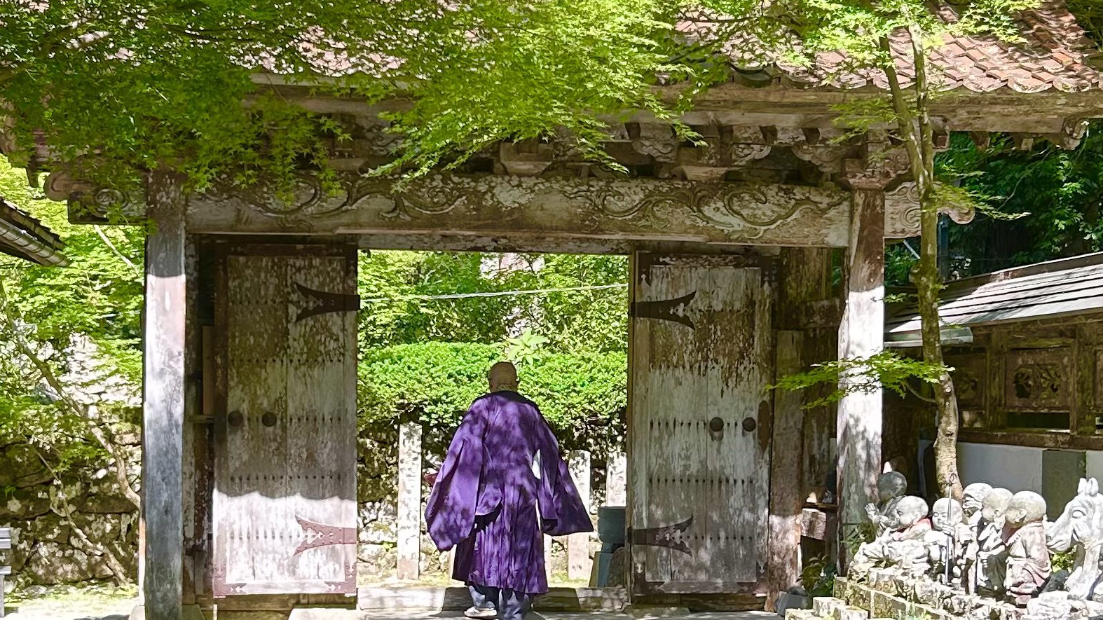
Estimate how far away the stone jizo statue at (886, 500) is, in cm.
822.7
